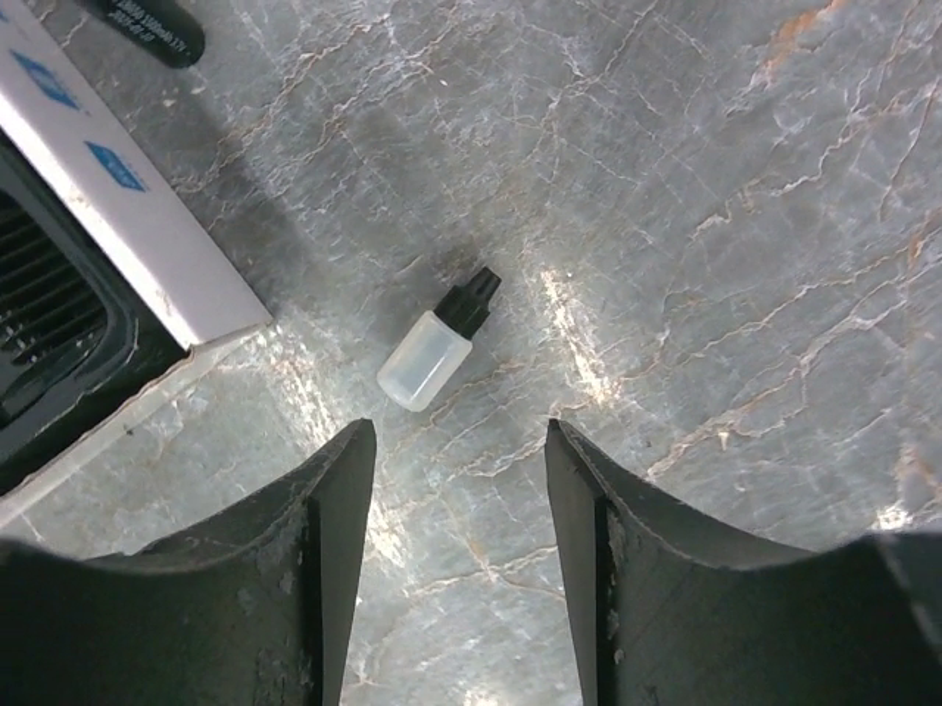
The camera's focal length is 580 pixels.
To get to the black cap at 467,305, does the small dark bottle at 149,22 need to travel up or down in the frame?

down

Picture the gripper moving 20cm forward the way it points: would its fingertips end up short of the small dark bottle at 149,22? Yes or no?

no

For the black cap at 467,305 to end up at the small dark bottle at 149,22, does it shift right or left?

left

